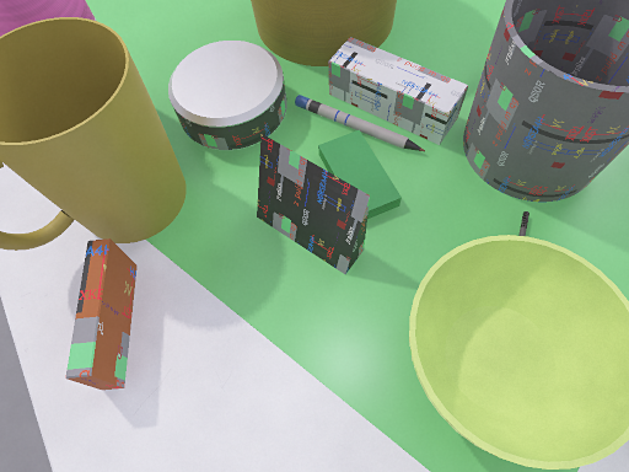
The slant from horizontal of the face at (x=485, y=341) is 0°.
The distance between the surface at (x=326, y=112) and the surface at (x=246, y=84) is 6.3 cm.
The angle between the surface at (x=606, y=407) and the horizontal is 67°.
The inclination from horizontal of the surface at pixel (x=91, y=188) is 87°.
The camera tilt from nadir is 27°.
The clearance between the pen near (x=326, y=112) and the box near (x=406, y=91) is 1.0 cm.
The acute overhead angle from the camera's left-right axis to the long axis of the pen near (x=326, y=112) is 30°.
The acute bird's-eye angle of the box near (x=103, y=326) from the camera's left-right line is 85°.
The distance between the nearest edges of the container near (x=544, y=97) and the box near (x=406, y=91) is 0.7 cm.
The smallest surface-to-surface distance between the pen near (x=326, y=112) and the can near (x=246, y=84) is 0.6 cm.
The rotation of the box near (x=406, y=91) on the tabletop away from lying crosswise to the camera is 34°.
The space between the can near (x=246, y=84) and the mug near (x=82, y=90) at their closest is 2.0 cm.
